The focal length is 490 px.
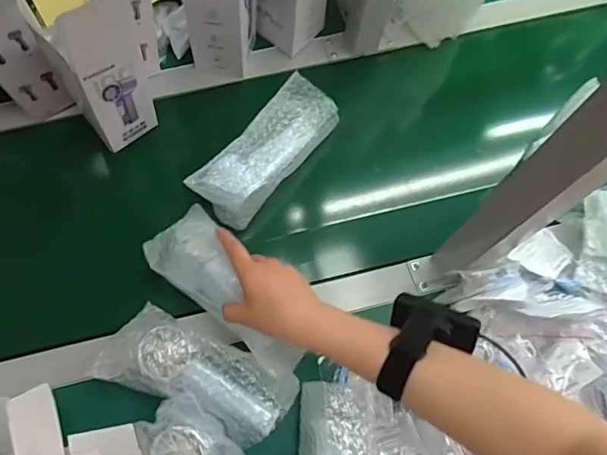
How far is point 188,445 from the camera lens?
0.437m

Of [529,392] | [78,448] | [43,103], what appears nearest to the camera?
[529,392]

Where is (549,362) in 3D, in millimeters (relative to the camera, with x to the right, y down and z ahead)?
(236, 131, 502)

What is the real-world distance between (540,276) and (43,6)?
71.6cm

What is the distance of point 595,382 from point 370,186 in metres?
0.752

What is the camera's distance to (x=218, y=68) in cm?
65.4

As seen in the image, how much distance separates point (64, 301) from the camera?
104.6cm

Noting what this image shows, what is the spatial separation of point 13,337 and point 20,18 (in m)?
0.763

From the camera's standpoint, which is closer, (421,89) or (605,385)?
(605,385)

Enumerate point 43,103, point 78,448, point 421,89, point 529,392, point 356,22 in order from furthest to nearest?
point 421,89, point 356,22, point 43,103, point 78,448, point 529,392

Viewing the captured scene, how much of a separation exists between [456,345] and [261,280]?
6.77 inches

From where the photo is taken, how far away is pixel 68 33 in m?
0.441

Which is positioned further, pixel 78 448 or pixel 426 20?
pixel 426 20

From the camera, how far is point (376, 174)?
3.887ft

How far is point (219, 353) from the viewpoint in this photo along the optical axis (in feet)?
1.521

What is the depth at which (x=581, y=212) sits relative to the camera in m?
0.599

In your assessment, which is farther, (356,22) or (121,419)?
(356,22)

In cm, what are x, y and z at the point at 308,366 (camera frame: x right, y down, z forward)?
(0.4, 14.8, 52.3)

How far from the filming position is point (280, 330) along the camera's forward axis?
0.425 metres

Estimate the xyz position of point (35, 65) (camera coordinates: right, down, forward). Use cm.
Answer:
(-31.5, -19.1, 54.5)

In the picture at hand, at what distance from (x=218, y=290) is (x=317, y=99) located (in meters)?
0.269

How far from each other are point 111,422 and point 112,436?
0.013 m

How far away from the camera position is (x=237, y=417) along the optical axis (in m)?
0.460
